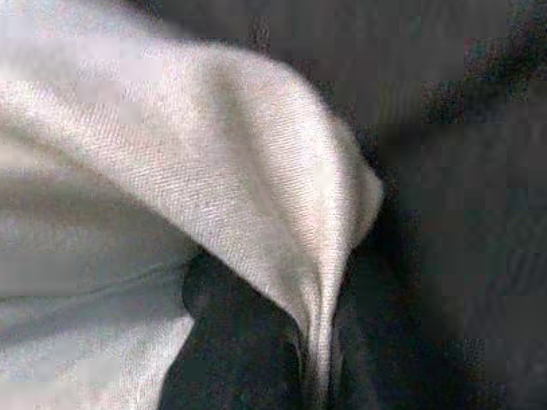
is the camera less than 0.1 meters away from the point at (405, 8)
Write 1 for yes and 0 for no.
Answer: 1
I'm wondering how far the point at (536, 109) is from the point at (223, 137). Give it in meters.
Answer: Roughly 0.039 meters
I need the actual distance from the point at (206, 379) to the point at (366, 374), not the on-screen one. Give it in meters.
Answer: Roughly 0.018 meters
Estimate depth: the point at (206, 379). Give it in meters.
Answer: Roughly 0.061 meters
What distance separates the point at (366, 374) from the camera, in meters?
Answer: Roughly 0.062 meters
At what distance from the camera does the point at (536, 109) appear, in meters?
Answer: Roughly 0.070 meters
